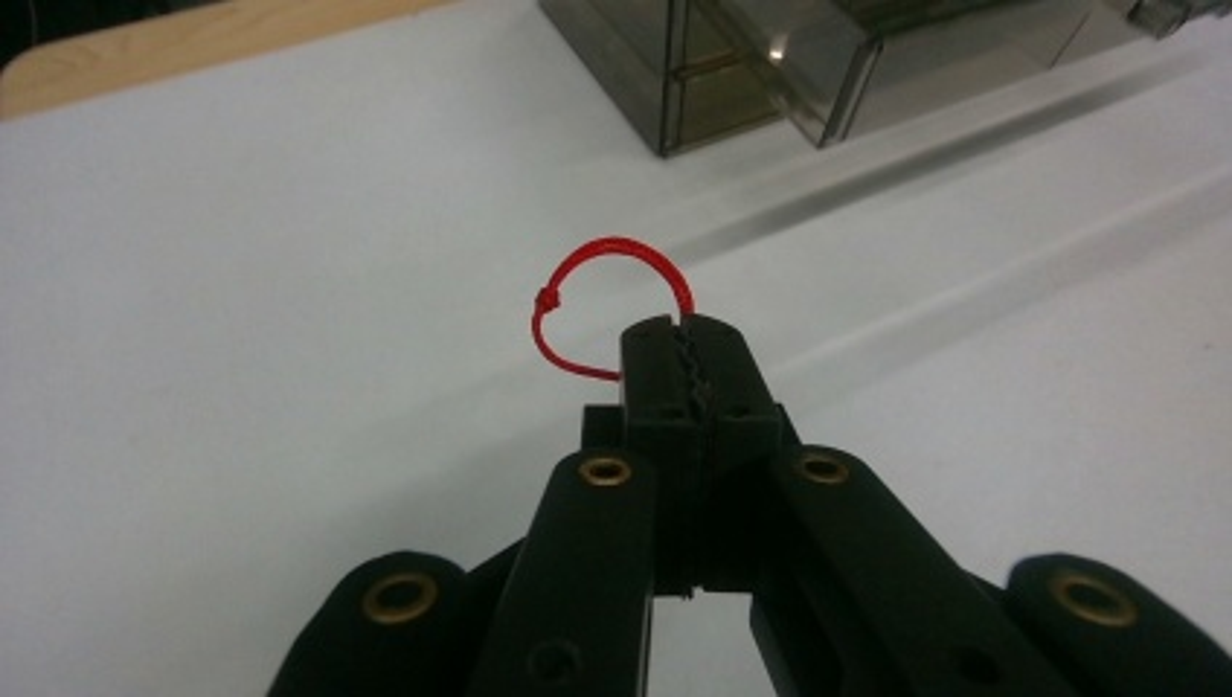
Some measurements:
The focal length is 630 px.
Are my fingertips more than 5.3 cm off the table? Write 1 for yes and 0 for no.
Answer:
1.
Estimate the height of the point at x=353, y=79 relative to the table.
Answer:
About 0 cm.
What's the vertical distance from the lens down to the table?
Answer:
About 18 cm.
